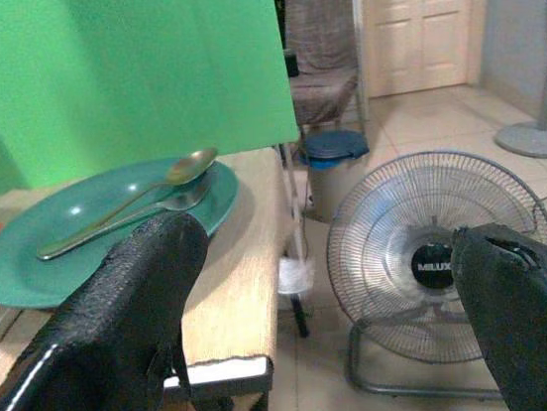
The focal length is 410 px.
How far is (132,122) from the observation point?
497 millimetres

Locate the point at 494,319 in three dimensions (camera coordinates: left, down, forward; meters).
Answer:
(-0.045, 0.023, 0.079)

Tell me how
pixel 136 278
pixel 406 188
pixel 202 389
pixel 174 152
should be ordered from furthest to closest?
pixel 406 188 > pixel 174 152 > pixel 202 389 > pixel 136 278

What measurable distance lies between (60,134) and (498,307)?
535mm

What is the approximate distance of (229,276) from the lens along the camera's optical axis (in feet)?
1.003

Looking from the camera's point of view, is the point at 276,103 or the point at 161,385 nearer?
the point at 161,385

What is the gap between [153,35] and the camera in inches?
17.61

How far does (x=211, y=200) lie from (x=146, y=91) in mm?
185

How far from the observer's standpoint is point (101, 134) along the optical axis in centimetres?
50.5

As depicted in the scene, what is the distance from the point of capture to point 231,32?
17.49 inches

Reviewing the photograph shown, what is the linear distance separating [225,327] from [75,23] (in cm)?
37.4

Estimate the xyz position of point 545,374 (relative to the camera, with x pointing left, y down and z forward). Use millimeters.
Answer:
(-45, 28, 64)

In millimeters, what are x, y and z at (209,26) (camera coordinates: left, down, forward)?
(69, -193, 441)

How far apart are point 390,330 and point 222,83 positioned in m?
0.649

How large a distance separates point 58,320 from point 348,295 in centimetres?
85.2

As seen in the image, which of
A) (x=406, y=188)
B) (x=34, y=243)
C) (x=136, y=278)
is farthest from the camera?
(x=406, y=188)

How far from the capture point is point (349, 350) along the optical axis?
999mm

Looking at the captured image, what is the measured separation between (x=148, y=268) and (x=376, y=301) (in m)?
0.828

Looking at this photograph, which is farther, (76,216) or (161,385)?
(76,216)

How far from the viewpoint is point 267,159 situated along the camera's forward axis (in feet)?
1.578

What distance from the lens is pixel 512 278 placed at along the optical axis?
73 mm

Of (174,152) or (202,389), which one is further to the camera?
(174,152)

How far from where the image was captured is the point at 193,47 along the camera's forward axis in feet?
1.486
